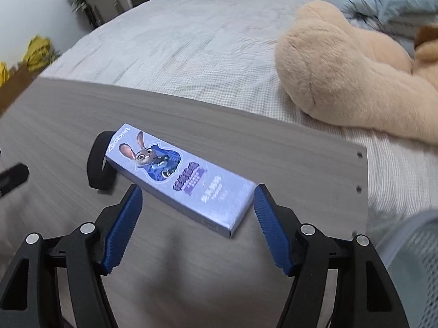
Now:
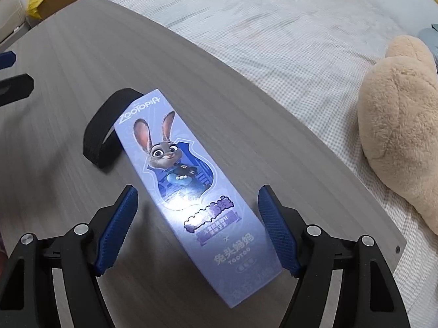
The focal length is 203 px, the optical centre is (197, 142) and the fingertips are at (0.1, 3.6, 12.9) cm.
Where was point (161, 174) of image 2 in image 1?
[147, 167]
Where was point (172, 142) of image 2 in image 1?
[147, 147]
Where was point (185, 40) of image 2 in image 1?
[131, 89]
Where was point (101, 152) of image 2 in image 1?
[103, 178]
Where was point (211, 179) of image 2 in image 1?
[179, 157]
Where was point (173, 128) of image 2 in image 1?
[144, 140]
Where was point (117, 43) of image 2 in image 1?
[81, 108]
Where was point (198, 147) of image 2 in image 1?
[164, 144]
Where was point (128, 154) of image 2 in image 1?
[122, 166]
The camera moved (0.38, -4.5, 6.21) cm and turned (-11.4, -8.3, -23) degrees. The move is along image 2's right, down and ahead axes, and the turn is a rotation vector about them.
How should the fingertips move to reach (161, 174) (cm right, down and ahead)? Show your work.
Match in image 1: (147, 167)
Lens distortion: small
Corrected for the turn = (147, 167) rotated by (11.4, 8.3, 23) degrees = (179, 112)
Shift in y = 112 − 174 = -62 px
Pixels from centre = 112 − 142 = -30 px
Depth = (focal length × move down − pixels from centre × move ahead) / shift = (203 × (-4.5) − (-30) × 6.21) / (-62) = (-913.5 − (-186.3)) / (-62) = -727.2 / (-62) = 11.7 cm
Right of the camera = (x − centre x) × depth / focal length = (161 − 197) × 11.7 / 203 = -2.1 cm
Down from the camera = (y − centre y) × depth / focal length = (174 − 142) × 11.7 / 203 = 1.8 cm
Offset = (right, down, depth) − fingertips = (-2.1, 1.8, 11.7) − (0.1, 3.6, 12.9) = (-2.2, -1.8, -1.2) cm
Would closing now pinch that exact spot? no
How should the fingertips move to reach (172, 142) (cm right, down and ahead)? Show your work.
Match in image 1: (147, 147)
Lens distortion: small
Corrected for the turn = (147, 147) rotated by (11.4, 8.3, 23) degrees = (186, 93)
Shift in y = 93 − 142 = -49 px
Pixels from centre = 93 − 142 = -49 px
Depth = (focal length × move down − pixels from centre × move ahead) / shift = (203 × (-4.5) − (-49) × 6.21) / (-49) = (-913.5 − (-304.29)) / (-49) = -609.21 / (-49) = 12.4 cm
Right of the camera = (x − centre x) × depth / focal length = (172 − 197) × 12.4 / 203 = -1.5 cm
Down from the camera = (y − centre y) × depth / focal length = (142 − 142) × 12.4 / 203 = 0.0 cm
Offset = (right, down, depth) − fingertips = (-1.5, 0.0, 12.4) − (0.1, 3.6, 12.9) = (-1.6, -3.6, -0.5) cm
Would closing now pinch that exact spot? no
